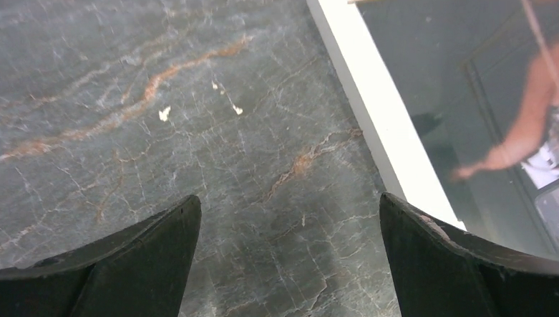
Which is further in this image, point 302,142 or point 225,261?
point 302,142

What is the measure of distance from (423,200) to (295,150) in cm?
8.7

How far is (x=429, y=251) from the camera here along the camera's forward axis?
92 mm

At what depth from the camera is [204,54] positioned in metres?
0.224

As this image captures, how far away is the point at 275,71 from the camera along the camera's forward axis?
0.737ft

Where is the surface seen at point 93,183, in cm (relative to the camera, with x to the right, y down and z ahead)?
(-11.1, 1.5, 18.8)

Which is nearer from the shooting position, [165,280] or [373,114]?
[165,280]

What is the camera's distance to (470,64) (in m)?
0.242

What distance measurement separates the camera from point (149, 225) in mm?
104

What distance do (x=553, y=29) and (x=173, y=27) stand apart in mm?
321

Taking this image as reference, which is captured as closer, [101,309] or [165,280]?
[101,309]

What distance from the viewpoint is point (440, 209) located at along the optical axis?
0.189 m

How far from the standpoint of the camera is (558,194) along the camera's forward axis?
208mm

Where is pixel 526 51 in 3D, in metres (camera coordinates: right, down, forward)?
(0.208, -0.091, 0.251)

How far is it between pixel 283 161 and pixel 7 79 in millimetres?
185

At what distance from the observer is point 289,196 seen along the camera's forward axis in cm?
19.4

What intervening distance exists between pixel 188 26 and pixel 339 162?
14.9 centimetres

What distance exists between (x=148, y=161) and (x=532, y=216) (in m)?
0.257

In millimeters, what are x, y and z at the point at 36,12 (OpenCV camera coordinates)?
(-171, -102, 225)

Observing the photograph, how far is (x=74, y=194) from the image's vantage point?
185 mm

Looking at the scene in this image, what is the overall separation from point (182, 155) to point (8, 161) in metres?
0.099

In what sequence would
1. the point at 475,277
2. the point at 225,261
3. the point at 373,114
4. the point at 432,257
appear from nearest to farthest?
the point at 475,277 → the point at 432,257 → the point at 225,261 → the point at 373,114

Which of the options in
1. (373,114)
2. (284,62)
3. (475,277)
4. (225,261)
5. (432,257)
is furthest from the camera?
(284,62)
